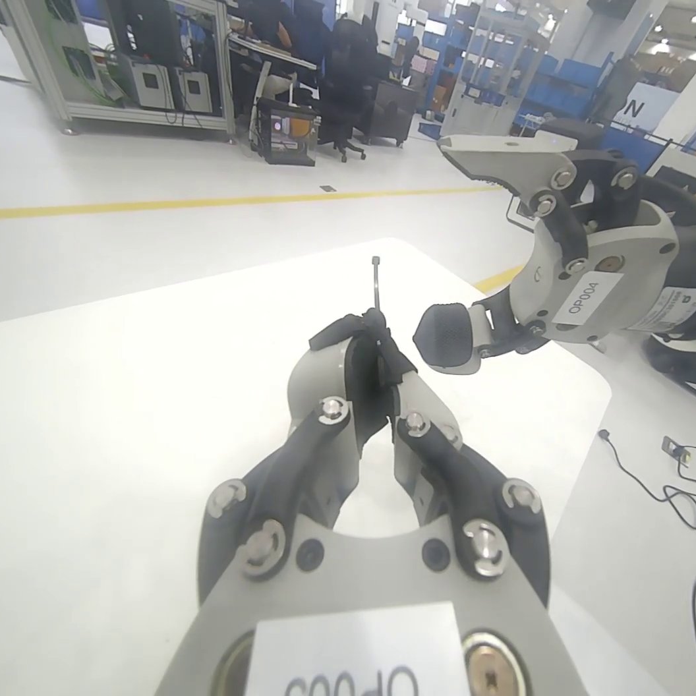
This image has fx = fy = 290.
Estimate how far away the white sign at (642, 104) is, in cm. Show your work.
Physical span ≈ 60.0 cm
Endpoints: (629, 95), (662, 117)
Span in the image = √((662 - 629)² + (117 - 95)²) = 40 px
Distance from the camera = focal length × physical span / span in the image = 290 × 60.0 / 40 = 435.0 cm
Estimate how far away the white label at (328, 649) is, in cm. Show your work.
Physical span ≈ 3.4 cm
Endpoints: (253, 649), (461, 649)
Span in the image = 461 - 253 = 208 px
Distance from the camera = focal length × physical span / span in the image = 290 × 3.4 / 208 = 4.7 cm
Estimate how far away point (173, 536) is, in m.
0.250
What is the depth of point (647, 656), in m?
0.840
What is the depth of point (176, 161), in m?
2.237
